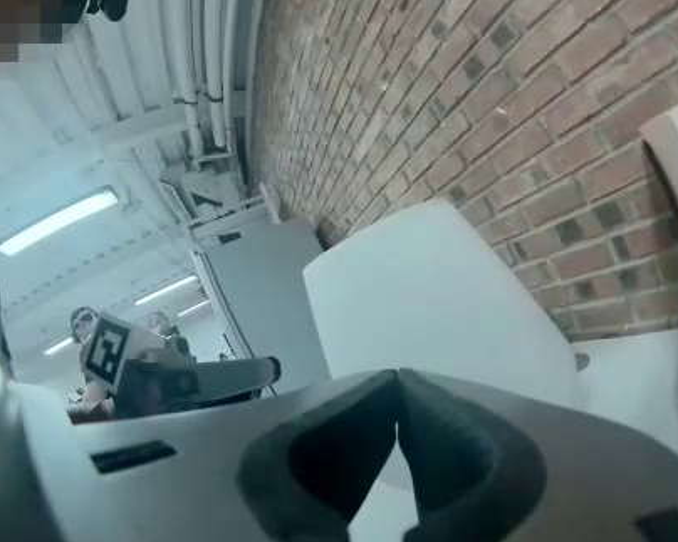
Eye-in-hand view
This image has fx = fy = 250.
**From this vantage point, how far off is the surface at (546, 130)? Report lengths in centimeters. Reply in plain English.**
27.9cm.

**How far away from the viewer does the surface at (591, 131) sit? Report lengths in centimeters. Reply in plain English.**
21.9cm.

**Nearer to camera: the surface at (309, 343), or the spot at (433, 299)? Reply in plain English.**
Going with the spot at (433, 299).

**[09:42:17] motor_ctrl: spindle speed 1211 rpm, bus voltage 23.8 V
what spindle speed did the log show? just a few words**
1211 rpm

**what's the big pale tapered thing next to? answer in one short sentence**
it's next to a brick wall.

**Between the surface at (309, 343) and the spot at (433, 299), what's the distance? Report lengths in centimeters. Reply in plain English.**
Straight line: 102.2cm.

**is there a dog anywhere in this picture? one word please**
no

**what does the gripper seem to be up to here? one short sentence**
it seems to be moving near a smooth white tapered object, maybe to grab it.

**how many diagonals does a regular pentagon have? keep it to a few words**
five diagonals

